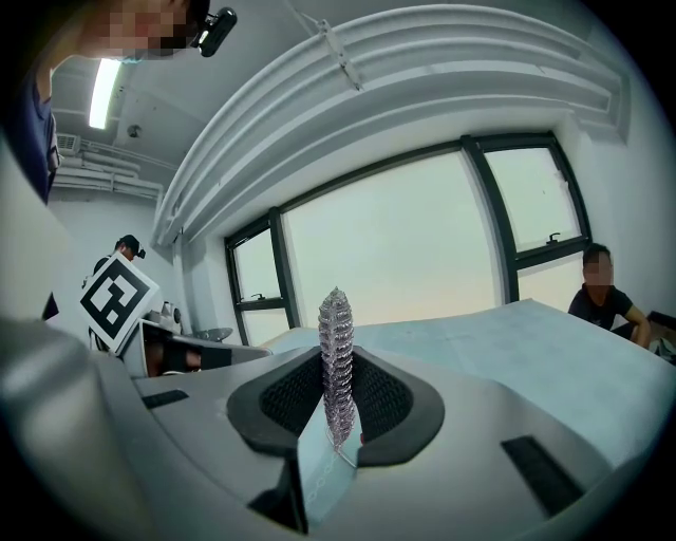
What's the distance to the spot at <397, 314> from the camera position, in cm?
108.8cm or so.
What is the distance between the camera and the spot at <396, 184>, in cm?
About 103.3cm from the camera.
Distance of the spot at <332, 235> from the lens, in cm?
The spot at <332, 235> sits about 127.9cm away.
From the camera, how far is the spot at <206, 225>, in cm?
160.6cm, roughly.
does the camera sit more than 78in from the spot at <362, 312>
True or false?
False
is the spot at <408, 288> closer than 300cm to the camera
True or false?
True
